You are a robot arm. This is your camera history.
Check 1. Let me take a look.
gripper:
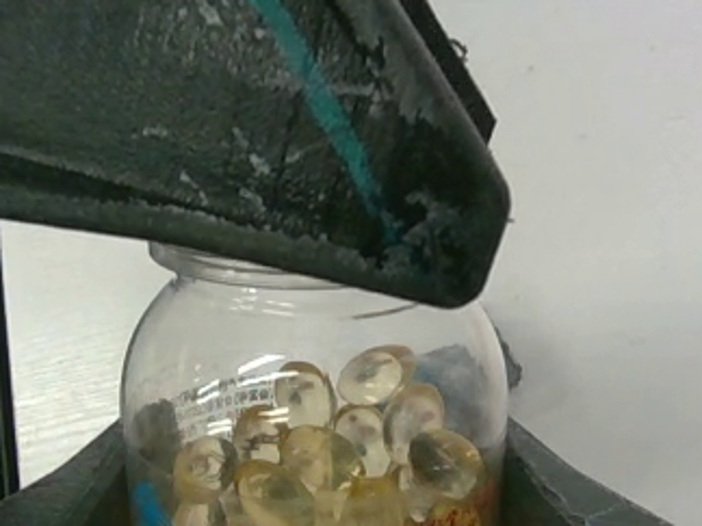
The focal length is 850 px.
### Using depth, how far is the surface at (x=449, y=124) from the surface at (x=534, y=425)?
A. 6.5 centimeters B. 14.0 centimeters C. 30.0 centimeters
C

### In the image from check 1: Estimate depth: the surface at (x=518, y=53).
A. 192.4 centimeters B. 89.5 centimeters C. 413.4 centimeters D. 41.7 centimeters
D

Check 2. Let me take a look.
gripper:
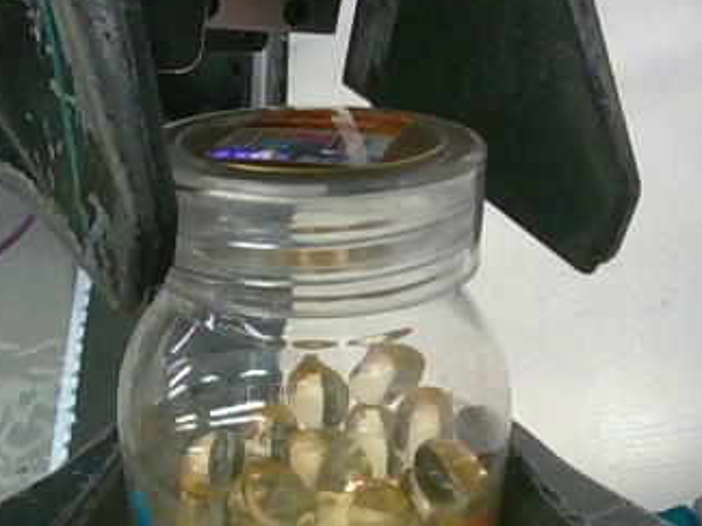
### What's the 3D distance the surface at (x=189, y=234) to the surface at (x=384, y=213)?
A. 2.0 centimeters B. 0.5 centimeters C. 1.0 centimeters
A

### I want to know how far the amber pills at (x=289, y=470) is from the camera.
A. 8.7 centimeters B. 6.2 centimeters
A

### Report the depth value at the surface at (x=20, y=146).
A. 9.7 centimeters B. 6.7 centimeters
A

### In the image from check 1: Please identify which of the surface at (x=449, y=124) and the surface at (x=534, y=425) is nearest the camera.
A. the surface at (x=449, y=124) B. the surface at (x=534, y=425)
A

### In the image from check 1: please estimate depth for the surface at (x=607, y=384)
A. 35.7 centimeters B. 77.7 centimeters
A

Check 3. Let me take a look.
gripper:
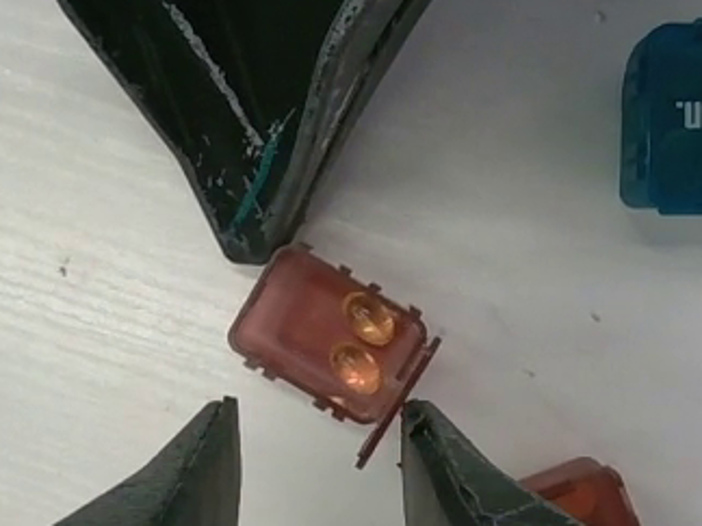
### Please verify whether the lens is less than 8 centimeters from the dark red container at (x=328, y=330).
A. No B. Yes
A

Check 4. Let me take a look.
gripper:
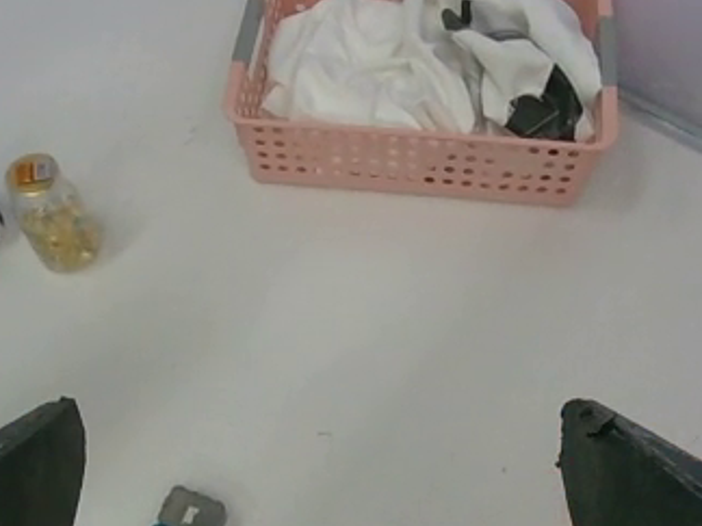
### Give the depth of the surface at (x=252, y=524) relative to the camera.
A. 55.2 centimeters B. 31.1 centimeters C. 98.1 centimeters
A

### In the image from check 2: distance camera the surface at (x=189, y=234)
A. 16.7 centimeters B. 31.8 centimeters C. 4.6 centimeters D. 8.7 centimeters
D

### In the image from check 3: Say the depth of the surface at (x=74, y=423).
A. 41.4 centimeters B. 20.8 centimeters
B

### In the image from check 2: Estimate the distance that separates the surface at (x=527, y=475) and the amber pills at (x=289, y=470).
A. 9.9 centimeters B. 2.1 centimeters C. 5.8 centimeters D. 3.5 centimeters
D

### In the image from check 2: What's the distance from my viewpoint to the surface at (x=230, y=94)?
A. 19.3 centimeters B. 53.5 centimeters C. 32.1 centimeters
B

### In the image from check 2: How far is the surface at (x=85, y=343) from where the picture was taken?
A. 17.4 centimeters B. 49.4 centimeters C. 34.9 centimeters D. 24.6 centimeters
B

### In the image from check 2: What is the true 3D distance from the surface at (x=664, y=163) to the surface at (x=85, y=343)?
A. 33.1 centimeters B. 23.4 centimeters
A

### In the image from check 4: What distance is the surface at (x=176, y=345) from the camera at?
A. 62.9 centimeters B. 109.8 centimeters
A

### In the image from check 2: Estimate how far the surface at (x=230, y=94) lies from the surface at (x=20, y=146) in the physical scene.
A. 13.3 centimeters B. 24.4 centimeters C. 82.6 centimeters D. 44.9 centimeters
D

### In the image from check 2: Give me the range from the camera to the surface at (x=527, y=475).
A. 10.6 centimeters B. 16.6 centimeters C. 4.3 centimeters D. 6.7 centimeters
A

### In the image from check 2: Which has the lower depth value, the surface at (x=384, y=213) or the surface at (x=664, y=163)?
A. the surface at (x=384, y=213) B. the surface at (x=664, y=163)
A

